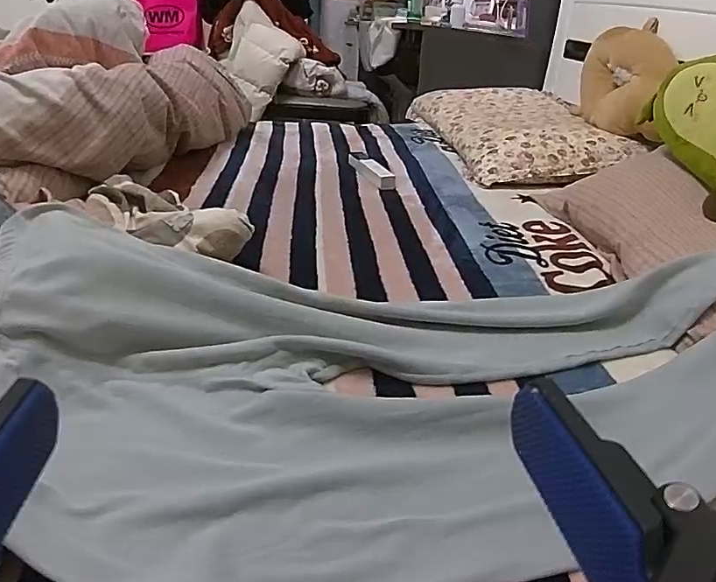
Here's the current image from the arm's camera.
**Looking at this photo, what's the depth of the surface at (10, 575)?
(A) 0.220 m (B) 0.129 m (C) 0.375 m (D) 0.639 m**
(A) 0.220 m

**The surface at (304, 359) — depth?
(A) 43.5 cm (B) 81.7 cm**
(A) 43.5 cm

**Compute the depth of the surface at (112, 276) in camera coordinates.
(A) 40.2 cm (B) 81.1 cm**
(A) 40.2 cm

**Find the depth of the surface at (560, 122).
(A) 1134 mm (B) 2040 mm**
(A) 1134 mm

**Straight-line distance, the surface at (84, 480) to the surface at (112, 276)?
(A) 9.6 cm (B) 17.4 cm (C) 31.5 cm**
(B) 17.4 cm

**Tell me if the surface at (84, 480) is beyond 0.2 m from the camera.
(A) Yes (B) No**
(A) Yes

